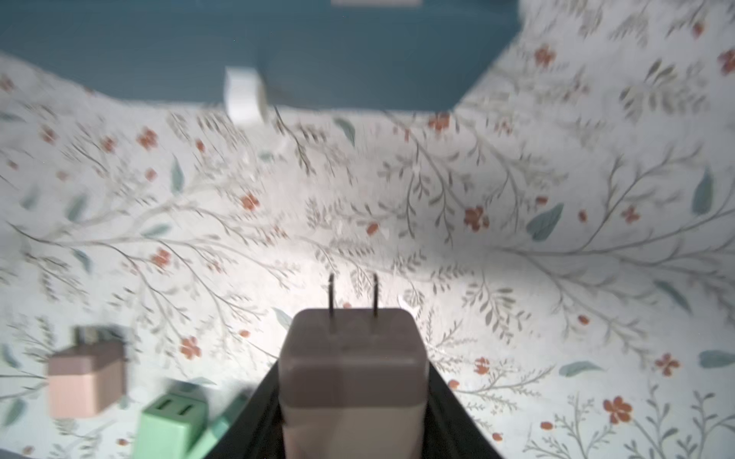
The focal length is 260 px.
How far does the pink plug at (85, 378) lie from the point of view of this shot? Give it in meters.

0.191 m.

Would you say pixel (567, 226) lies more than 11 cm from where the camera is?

Yes.

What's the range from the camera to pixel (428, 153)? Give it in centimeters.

20.2 cm.

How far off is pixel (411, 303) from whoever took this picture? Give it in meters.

0.200 m.

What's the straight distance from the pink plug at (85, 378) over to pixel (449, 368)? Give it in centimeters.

27.3 cm.

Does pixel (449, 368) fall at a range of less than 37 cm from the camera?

Yes.

